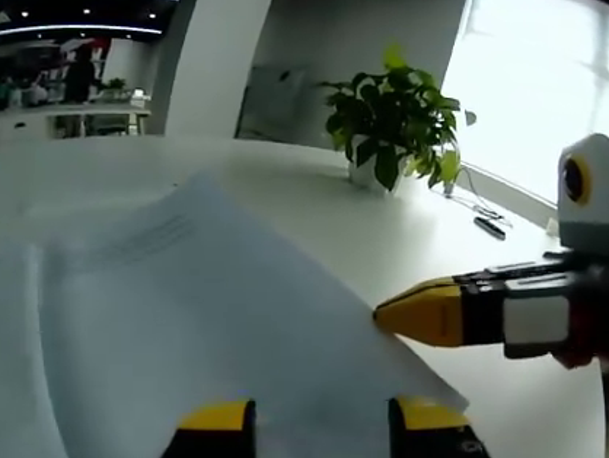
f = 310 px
Distance from point (x=561, y=175) to the potted plant seen at (x=392, y=124)? Answer in a sentence.
Answer:
The actual distance between the potted plant seen at (x=392, y=124) and point (x=561, y=175) is close to 55.8 centimetres.
How far off is point (x=555, y=339) from whoever took this picture? Answer in a sentence.
Answer:
Point (x=555, y=339) is at a depth of 9.2 centimetres.
Which is further into the scene, the potted plant seen at (x=392, y=124) or point (x=265, y=413)? Answer in a sentence.
Answer:
As for the potted plant seen at (x=392, y=124) and point (x=265, y=413), the farther away is the potted plant seen at (x=392, y=124).
Say the depth of point (x=165, y=397). Answer in a sentence.
Answer:
Point (x=165, y=397) appears at a camera distance of 12.1 centimetres.
Range to point (x=96, y=232)? Answer in a sentence.
Answer:
In camera coordinates, point (x=96, y=232) has a depth of 24.4 centimetres.
